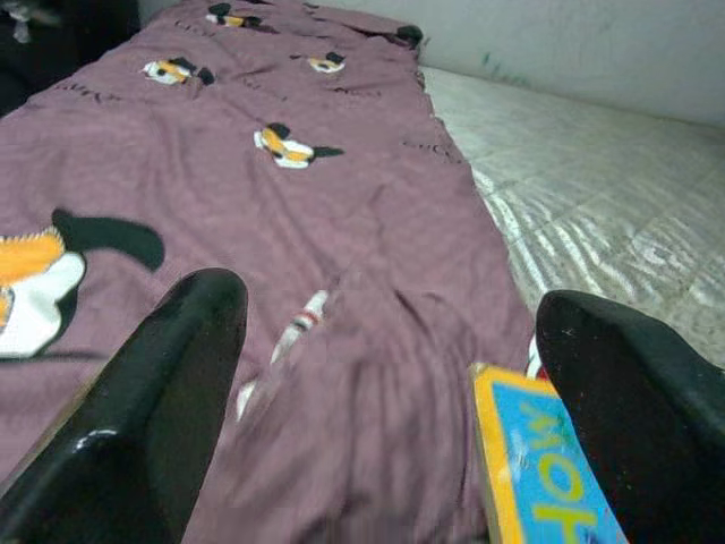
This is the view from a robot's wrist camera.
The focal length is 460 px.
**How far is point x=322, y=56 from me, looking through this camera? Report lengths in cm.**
104.3 centimetres

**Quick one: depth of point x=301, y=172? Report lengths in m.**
0.592 metres

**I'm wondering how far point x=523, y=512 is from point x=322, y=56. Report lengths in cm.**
101.4 centimetres

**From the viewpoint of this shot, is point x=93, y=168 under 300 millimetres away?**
No

